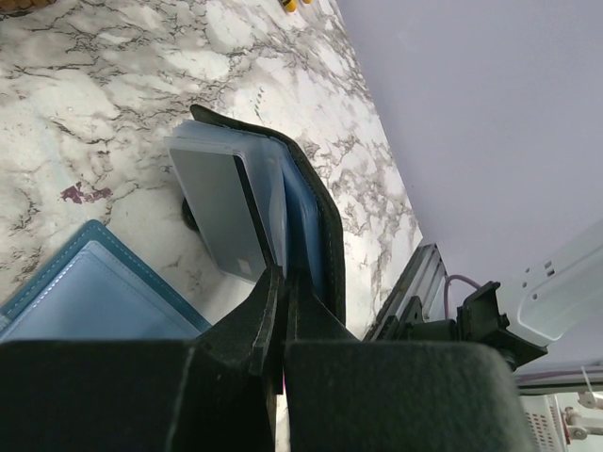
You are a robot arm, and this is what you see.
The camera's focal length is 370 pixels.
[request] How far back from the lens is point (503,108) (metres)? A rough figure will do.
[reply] 0.61 metres
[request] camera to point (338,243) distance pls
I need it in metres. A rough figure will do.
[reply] 0.13 metres
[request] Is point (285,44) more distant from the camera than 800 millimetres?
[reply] No
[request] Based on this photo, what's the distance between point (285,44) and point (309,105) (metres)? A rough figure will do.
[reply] 0.07 metres
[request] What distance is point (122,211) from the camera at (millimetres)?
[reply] 198 millimetres
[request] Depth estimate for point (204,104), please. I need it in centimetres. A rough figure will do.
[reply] 28 centimetres
